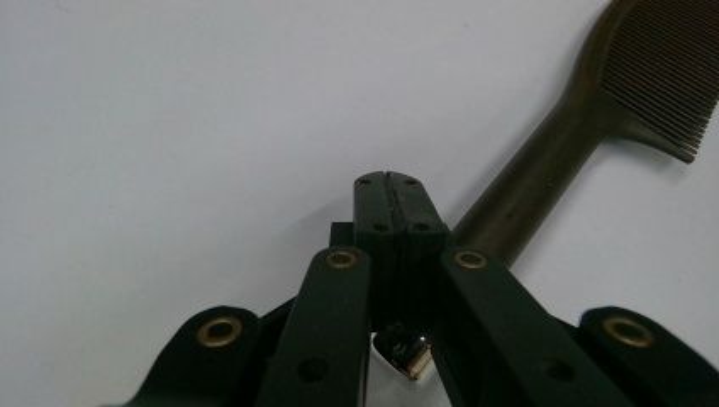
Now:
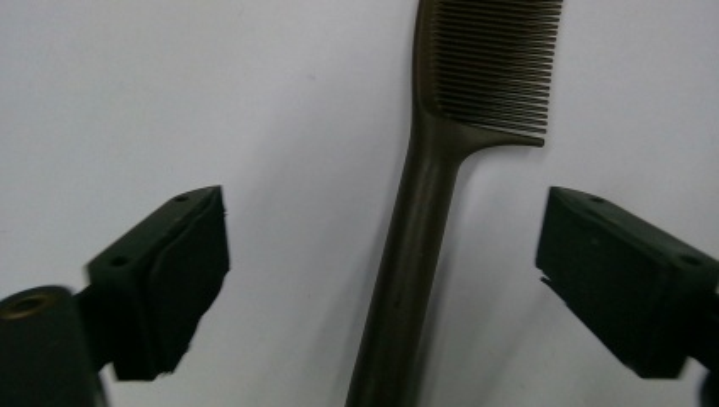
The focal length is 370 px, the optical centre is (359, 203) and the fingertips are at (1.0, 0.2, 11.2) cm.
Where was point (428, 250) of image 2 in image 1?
[548, 199]
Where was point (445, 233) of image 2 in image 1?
[563, 196]
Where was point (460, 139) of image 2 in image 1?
[613, 117]
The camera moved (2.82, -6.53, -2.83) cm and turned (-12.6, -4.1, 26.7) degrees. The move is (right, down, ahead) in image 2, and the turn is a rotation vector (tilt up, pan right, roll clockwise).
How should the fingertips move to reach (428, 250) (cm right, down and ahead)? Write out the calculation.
In image 1: (548, 199)
Lens distortion: small
Without the rotation = (548, 199) rotated by (12.6, 4.1, -26.7) degrees = (549, 16)
Shift in y = 16 - 250 = -234 px
Pixels from centre = 16 - 203 = -187 px
Depth = (focal length * move down - pixels from centre * move ahead) / shift = (370 * (-6.53) - (-187) * (-2.83)) / (-234) = (-2416.1 - 529.21) / (-234) = -2945.31 / (-234) = 12.6 cm
Right of the camera = (x - centre x) * depth / focal length = (428 - 359) * 12.6 / 370 = 2.3 cm
Down from the camera = (y - centre y) * depth / focal length = (250 - 203) * 12.6 / 370 = 1.6 cm
From the fingertips = (right, down, depth) - fingertips = (2.3, 1.6, 12.6) - (1.0, 0.2, 11.2) = (1.3, 1.4, 1.4) cm
Would closing now pinch that exact spot? maybe
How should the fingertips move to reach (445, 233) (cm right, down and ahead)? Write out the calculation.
In image 1: (563, 196)
Lens distortion: small
Without the rotation = (563, 196) rotated by (12.6, 4.1, -26.7) degrees = (564, 5)
Shift in y = 5 - 233 = -228 px
Pixels from centre = 5 - 203 = -198 px
Depth = (focal length * move down - pixels from centre * move ahead) / shift = (370 * (-6.53) - (-198) * (-2.83)) / (-228) = (-2416.1 - 560.34) / (-228) = -2976.44 / (-228) = 13.1 cm
Right of the camera = (x - centre x) * depth / focal length = (445 - 359) * 13.1 / 370 = 3.0 cm
Down from the camera = (y - centre y) * depth / focal length = (233 - 203) * 13.1 / 370 = 1.1 cm
From the fingertips = (right, down, depth) - fingertips = (3.0, 1.1, 13.1) - (1.0, 0.2, 11.2) = (2.0, 0.9, 1.9) cm
Would closing now pinch that exact spot? no
